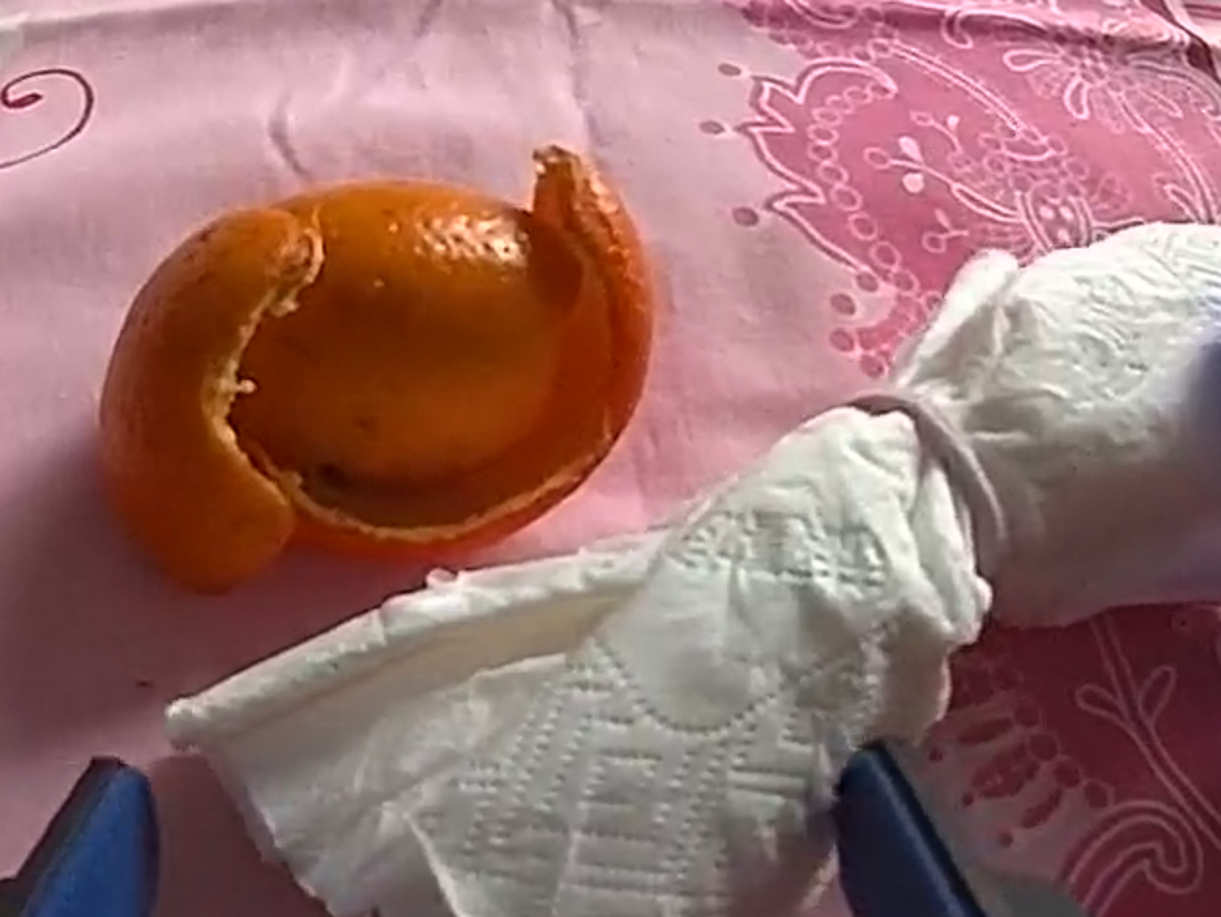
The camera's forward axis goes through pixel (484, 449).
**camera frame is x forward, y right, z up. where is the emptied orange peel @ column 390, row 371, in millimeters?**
[134, -12, 11]

